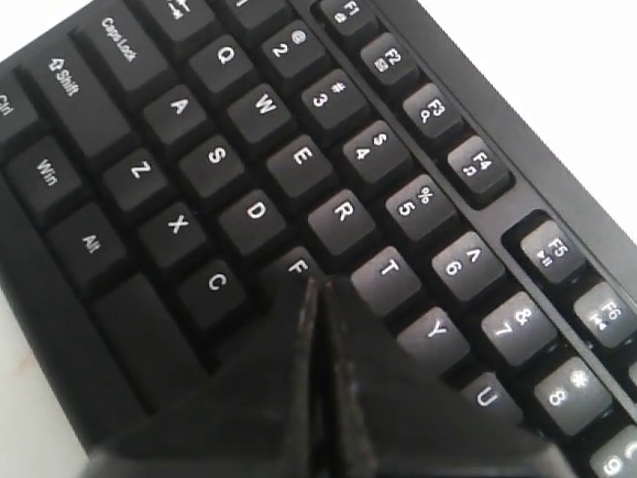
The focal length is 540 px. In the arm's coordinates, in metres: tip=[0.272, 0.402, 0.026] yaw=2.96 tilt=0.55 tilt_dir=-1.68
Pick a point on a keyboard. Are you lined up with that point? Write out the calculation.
Keyboard: pixel (241, 122)
Where the gripper would land: (318, 337)
Gap right in the picture ~ -0.022 m
Gap up in the picture ~ 0.057 m
Picture right, in the arm's axes = (cos(yaw), sin(yaw)) = (cos(2.96), sin(2.96)) = (-0.984, 0.181)
Picture up, in the arm's axes = (-sin(yaw), cos(yaw)) = (-0.181, -0.984)
Move = gap right * picture right + gap up * picture up = -0.022 * (-0.984, 0.181) + 0.057 * (-0.181, -0.984) = (0.011, -0.060) m
Goal = tip + move = (0.272, 0.402) + (0.011, -0.060) = (0.283, 0.342) m
Distance to move = sqrt(0.011**2 + (-0.060)**2) = 0.061 m
Lined up (within 0.02 m)? 0.061 >= 0.02, so no
